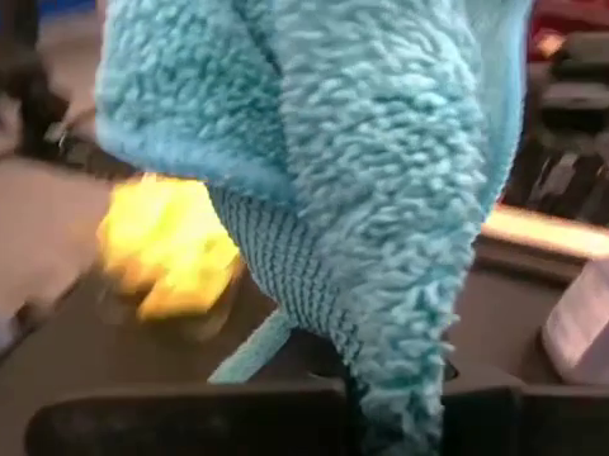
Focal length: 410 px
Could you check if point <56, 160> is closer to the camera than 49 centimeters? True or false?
false

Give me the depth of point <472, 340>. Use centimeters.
47.4 centimeters or so.

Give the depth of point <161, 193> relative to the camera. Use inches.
It's roughly 18.5 inches from the lens.

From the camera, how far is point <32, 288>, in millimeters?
Somewhere near 1473 millimeters.

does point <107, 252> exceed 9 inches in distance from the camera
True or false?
true

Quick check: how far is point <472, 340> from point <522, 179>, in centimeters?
About 187.1 centimeters apart.

